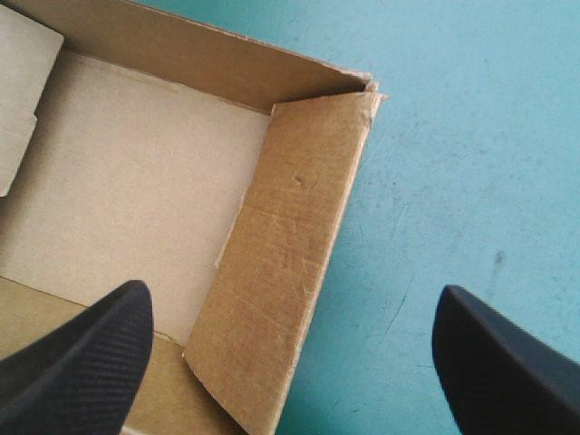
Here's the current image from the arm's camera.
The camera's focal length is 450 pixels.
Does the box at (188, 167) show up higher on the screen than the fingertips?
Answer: yes
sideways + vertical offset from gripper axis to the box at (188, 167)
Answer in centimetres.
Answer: 7.7 cm to the left, then 2.4 cm down
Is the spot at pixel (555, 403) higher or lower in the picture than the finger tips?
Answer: lower
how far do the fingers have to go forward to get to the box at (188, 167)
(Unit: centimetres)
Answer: 21.4 cm
